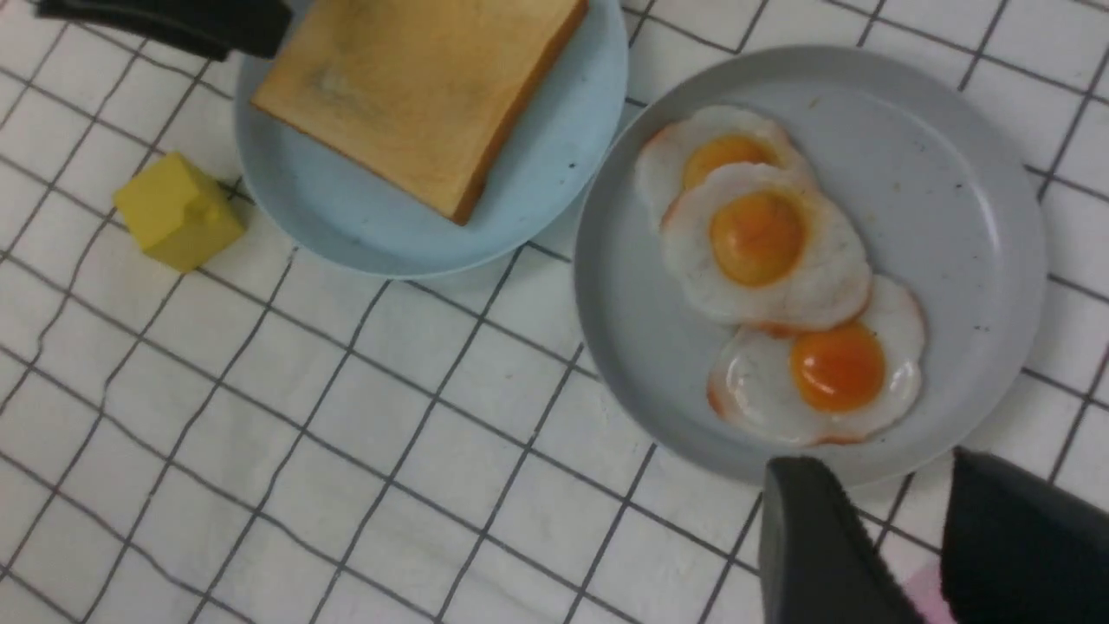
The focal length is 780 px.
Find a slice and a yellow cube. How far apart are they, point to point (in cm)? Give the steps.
Slice: pixel (405, 76), depth ~ 36.2 cm
Yellow cube: pixel (171, 202), depth ~ 35.3 cm
Offset across the image ~ 11.9 cm
Depth offset = 36.2 - 35.3 = 0.9 cm
Straight-line distance = sqrt(offset across the image**2 + depth offset**2) = sqrt(11.9**2 + 0.9**2) = 11.9 cm
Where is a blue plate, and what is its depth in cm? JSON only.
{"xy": [352, 217], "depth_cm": 37.5}
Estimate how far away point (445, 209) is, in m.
0.350
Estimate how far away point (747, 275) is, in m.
0.322
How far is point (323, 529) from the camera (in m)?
0.344
